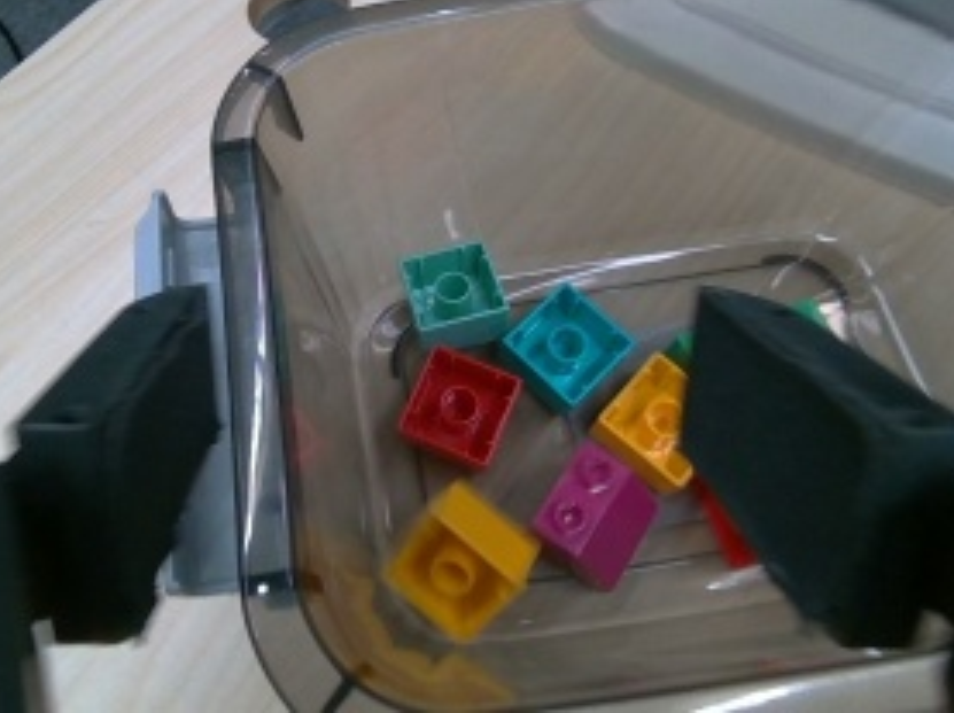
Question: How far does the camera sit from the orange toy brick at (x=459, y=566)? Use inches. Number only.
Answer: 8.8

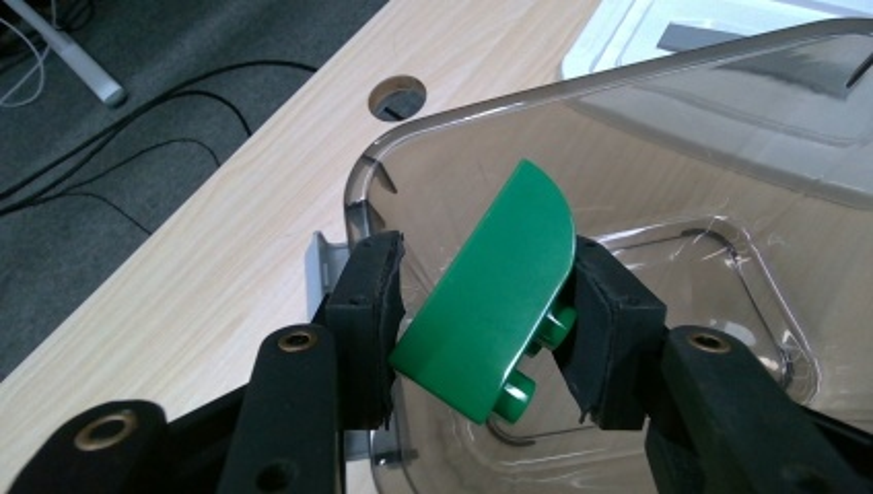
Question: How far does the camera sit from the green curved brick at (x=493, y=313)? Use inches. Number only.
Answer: 3.4

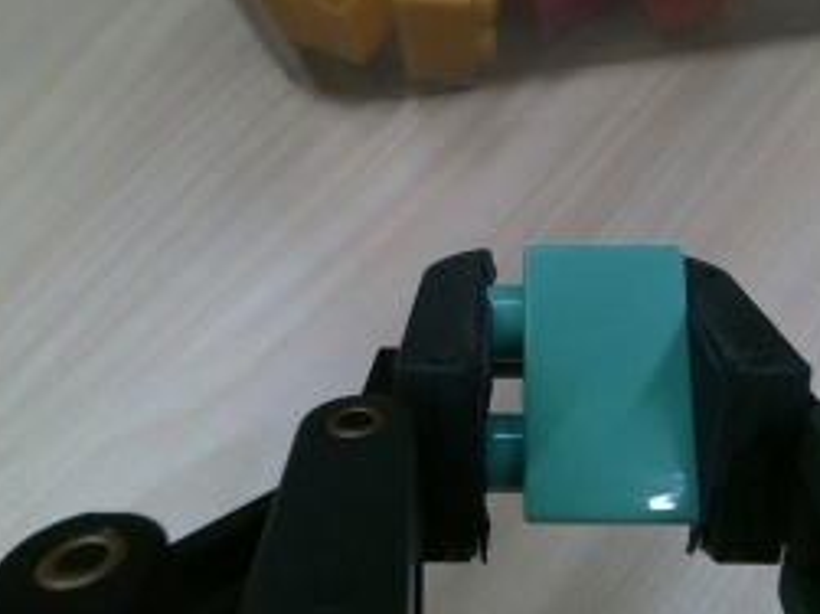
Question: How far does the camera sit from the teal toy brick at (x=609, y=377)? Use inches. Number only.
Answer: 3.5

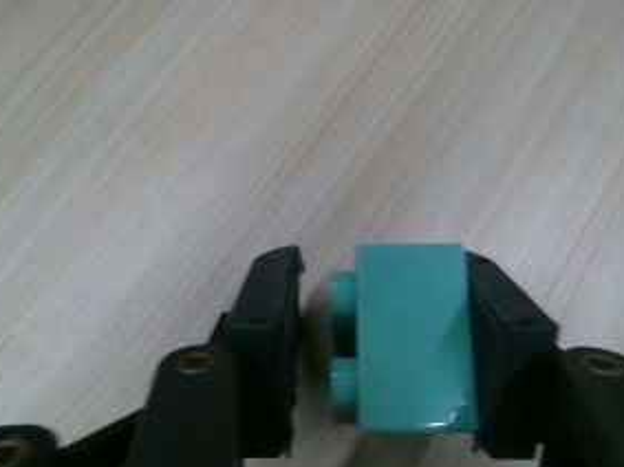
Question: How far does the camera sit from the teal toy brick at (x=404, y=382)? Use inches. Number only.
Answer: 3.0

